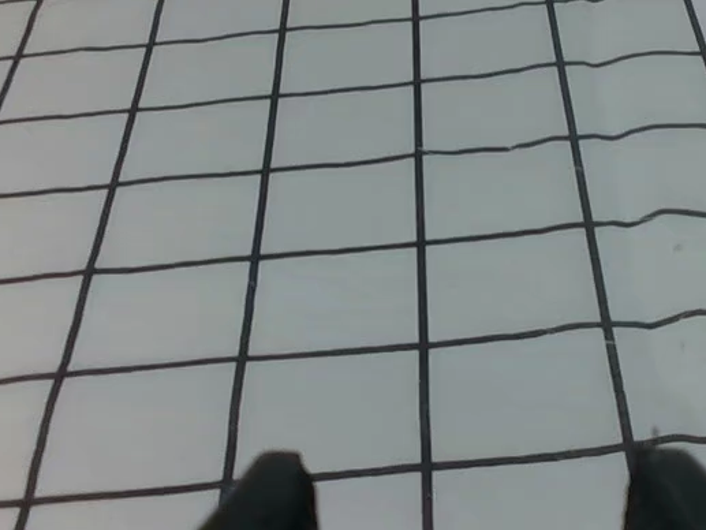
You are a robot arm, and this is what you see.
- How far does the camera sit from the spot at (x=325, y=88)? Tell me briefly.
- Estimated at 41.4 cm.
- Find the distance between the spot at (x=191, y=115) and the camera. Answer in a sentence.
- It's 41.3 cm away.
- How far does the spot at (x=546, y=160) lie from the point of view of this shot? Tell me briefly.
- About 36.9 cm.
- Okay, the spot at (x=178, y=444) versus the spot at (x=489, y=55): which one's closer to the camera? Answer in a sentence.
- The nearer one is the spot at (x=178, y=444).
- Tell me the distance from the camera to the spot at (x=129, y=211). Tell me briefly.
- Estimated at 38.1 cm.
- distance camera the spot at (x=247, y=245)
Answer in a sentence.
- The camera is 36.2 cm from the spot at (x=247, y=245).
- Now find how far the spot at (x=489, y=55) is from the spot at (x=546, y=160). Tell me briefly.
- Best guess: 6.1 cm.
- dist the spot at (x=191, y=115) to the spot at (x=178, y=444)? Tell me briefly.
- Roughly 13.9 cm.
